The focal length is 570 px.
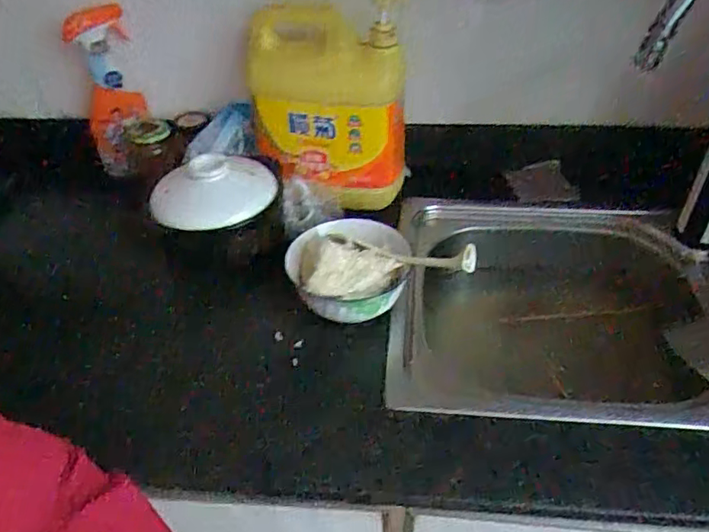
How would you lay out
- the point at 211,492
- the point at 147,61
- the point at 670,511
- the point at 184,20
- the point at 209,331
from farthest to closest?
the point at 147,61, the point at 184,20, the point at 209,331, the point at 211,492, the point at 670,511

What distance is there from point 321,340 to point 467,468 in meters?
0.215

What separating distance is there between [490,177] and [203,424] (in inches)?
22.75

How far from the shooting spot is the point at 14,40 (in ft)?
2.904

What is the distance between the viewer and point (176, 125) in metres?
0.874

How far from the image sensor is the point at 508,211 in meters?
0.842

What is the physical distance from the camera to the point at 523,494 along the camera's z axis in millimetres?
543

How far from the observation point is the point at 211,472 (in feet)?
1.945

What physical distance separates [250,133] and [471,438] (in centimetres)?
52.9

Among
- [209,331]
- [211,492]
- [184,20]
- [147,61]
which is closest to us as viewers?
[211,492]

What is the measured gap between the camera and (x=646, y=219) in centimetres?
81.0

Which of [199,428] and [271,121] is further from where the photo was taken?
[271,121]

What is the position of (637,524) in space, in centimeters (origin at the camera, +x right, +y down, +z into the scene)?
(26.5, 24.2, 53.6)

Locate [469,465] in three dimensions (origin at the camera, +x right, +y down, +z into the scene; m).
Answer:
(0.115, 0.198, 0.569)

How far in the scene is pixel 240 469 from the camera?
1.962 feet

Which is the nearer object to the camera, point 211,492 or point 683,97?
point 211,492

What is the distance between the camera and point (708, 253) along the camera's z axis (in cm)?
76.2

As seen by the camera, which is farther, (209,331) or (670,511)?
(209,331)

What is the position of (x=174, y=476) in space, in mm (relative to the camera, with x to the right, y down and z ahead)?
(-183, 215, 585)

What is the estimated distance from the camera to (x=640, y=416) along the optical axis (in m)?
0.583

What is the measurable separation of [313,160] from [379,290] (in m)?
0.253

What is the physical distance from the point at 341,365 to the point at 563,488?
25.8cm

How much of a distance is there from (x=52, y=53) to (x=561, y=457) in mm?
883
